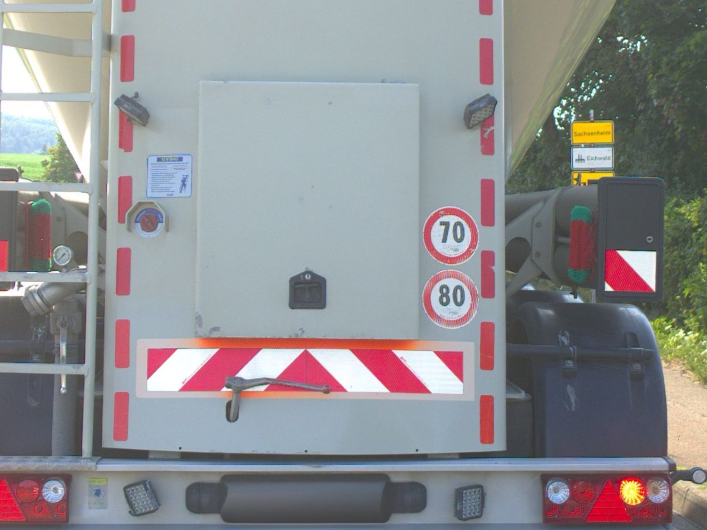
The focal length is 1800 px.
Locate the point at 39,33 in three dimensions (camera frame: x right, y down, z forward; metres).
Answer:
(-1.15, -0.84, 6.51)

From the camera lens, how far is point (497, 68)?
612cm

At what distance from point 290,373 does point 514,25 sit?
4.87 feet

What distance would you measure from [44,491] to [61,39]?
5.96 feet

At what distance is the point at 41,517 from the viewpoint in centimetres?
581

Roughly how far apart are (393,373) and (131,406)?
87 centimetres

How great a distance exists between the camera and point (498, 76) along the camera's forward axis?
612 cm

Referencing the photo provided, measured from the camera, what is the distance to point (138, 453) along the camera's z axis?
5.93 metres

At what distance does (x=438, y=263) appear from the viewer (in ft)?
19.8

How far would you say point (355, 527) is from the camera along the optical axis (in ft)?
19.3

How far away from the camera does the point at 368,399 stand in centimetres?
585

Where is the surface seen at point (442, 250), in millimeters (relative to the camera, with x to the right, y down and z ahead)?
(295, -48, 5955)

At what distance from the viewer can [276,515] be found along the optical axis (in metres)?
5.89

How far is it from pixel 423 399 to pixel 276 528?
64 cm

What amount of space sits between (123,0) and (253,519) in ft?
5.76

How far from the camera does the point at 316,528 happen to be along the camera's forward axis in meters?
5.89

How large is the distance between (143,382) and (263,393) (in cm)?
46

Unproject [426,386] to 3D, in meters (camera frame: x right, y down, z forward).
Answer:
(0.24, 0.40, 5.91)
